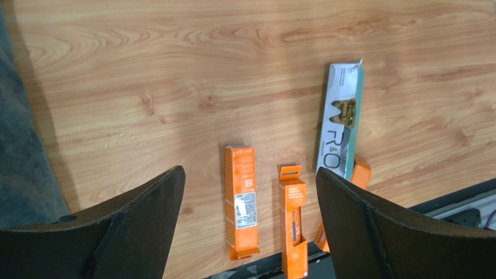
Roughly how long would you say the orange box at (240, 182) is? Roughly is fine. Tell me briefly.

Maybe 169mm.

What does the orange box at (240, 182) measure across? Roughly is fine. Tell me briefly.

Best guess: 48mm.

